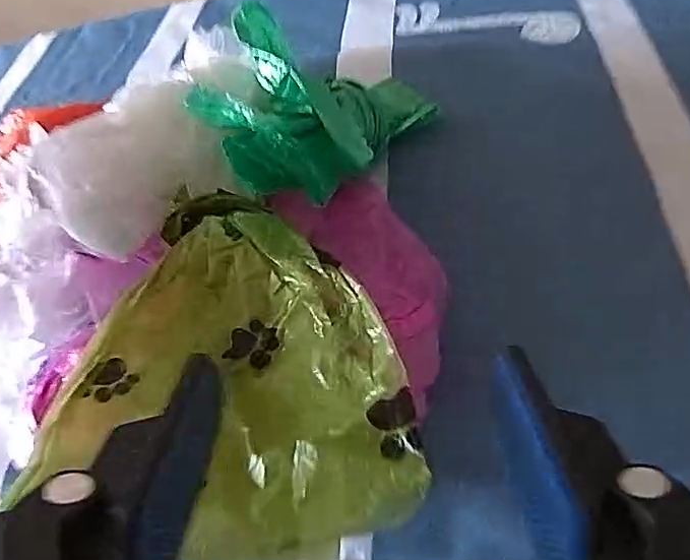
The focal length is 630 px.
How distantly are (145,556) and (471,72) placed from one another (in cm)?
25.6

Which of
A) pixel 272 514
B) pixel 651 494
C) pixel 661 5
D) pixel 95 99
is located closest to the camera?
pixel 651 494

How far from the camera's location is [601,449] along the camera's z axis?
83 mm

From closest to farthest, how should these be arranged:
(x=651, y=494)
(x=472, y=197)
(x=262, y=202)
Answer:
(x=651, y=494), (x=262, y=202), (x=472, y=197)

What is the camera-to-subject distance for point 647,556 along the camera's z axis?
0.061 m

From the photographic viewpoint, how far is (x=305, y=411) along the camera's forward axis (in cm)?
13.5

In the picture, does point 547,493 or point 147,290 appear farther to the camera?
point 147,290

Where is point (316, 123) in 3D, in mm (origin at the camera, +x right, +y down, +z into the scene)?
(-8, -44, 174)

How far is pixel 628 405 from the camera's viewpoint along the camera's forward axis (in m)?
0.167

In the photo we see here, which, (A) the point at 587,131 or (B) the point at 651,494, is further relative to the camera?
(A) the point at 587,131

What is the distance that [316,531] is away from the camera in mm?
114

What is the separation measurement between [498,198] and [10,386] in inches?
7.08

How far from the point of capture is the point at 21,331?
0.165 m

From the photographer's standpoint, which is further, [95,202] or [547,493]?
[95,202]

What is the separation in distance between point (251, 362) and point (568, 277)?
0.109 m

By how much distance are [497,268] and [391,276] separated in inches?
1.62

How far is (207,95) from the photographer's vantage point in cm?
17.3

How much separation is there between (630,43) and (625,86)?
3.9 centimetres

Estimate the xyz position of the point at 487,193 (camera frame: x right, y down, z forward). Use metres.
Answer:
(0.053, -0.032, 0.229)

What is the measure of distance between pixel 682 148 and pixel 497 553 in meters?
0.170

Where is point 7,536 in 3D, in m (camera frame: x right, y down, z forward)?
(-0.042, 0.034, 0.067)

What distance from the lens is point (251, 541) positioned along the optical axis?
0.114 metres

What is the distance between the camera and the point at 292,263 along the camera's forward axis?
164 millimetres
